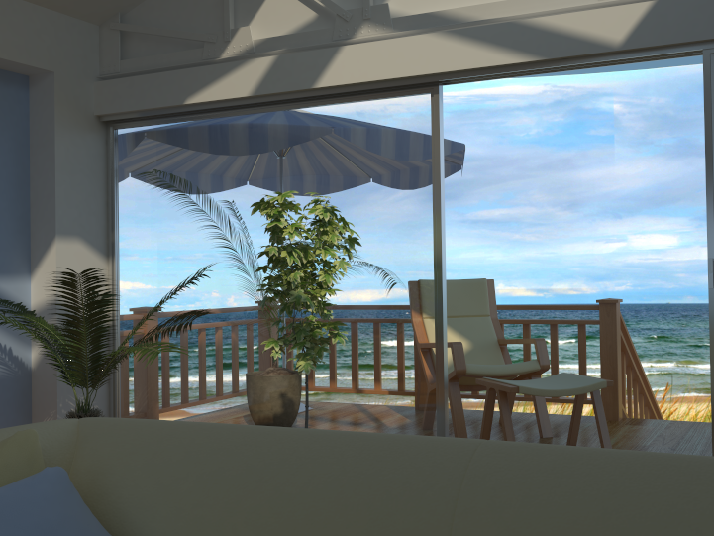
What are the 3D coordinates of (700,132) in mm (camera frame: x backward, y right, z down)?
(-9935, 3967, -1567)

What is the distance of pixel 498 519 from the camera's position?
164 centimetres

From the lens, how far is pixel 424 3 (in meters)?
4.43

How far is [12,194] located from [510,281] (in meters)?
6.74

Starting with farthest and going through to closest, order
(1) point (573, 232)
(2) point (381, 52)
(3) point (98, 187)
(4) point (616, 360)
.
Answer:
(1) point (573, 232) → (4) point (616, 360) → (3) point (98, 187) → (2) point (381, 52)

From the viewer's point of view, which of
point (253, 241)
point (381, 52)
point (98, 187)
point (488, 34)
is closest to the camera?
point (488, 34)

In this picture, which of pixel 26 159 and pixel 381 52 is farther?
pixel 26 159

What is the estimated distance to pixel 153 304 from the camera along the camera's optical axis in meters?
5.28

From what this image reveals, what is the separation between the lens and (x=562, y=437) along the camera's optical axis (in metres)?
5.34

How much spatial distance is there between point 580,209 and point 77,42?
6.77 metres

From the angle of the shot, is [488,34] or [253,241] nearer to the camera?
[488,34]

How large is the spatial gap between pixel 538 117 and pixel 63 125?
673 centimetres

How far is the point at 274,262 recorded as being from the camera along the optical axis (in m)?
4.29

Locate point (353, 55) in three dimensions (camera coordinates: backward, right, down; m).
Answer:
(-4.51, -0.02, -1.09)

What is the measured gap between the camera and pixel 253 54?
15.9 ft

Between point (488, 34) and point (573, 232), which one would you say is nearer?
point (488, 34)

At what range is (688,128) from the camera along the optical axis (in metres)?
9.98

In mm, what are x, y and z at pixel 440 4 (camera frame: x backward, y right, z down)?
(-4387, 419, -1325)

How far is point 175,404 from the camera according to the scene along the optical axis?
5.21 metres

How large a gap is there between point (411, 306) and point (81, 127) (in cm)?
229

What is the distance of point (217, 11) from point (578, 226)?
6466 millimetres

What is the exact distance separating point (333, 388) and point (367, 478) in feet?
9.50

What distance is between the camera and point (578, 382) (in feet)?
15.6
